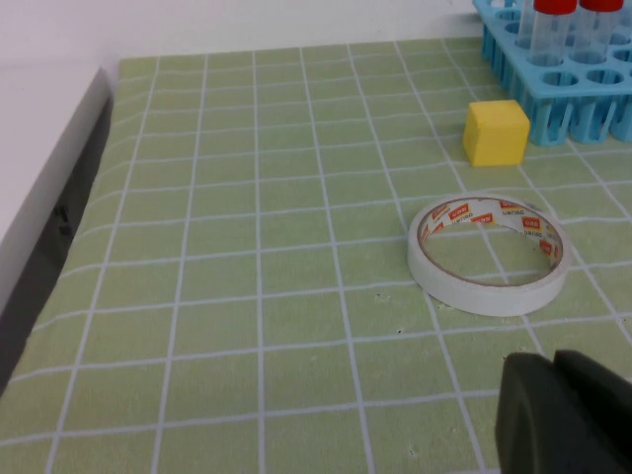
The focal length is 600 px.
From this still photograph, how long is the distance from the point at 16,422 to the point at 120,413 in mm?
52

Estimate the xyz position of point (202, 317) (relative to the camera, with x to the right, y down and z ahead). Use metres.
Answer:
(-0.068, 0.044, 0.354)

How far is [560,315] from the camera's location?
13.50 inches

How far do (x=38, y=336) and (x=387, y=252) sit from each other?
0.22 m

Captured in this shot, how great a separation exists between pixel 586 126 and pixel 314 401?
1.056ft

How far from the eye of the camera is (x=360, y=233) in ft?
1.34

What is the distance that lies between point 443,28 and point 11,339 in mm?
519

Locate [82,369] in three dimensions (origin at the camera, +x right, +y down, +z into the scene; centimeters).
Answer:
(-12.7, 6.8, 32.6)

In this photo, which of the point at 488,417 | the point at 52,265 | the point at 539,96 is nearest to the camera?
the point at 488,417

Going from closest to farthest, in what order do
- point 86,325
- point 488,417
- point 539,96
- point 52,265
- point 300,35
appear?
point 488,417
point 86,325
point 539,96
point 52,265
point 300,35

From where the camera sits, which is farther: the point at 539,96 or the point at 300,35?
the point at 300,35

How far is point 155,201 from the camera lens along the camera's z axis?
450mm

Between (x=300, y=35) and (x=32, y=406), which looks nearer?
(x=32, y=406)

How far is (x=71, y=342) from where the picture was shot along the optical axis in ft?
1.12

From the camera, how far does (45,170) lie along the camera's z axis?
49.5 cm

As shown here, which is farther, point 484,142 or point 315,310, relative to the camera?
point 484,142

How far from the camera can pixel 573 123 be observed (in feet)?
1.59

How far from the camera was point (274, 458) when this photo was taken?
28.0 centimetres

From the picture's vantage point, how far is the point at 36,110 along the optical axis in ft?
1.87

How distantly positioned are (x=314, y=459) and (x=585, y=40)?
40.8cm

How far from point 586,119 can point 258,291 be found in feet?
0.97

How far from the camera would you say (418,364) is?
319 millimetres

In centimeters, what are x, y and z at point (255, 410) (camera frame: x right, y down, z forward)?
(-3.1, 8.4, 30.1)
